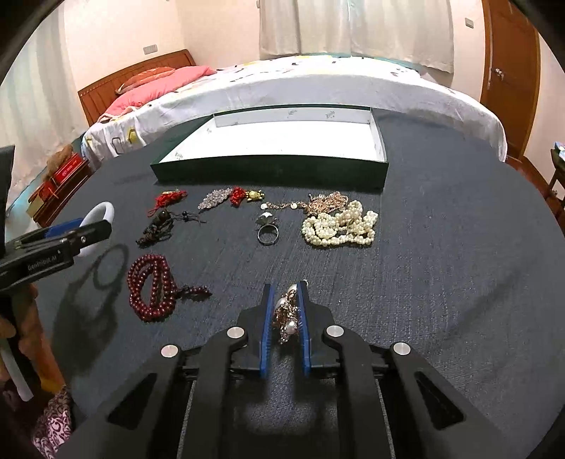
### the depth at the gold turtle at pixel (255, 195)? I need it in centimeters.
about 22.8 cm

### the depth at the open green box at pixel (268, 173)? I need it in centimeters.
about 24.1 cm

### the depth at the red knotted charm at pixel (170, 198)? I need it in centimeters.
about 24.9 cm

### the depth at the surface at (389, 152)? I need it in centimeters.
about 27.6 cm

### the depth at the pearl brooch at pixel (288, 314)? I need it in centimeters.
about 12.2 cm

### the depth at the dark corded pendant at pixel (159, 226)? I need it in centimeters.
about 21.9 cm

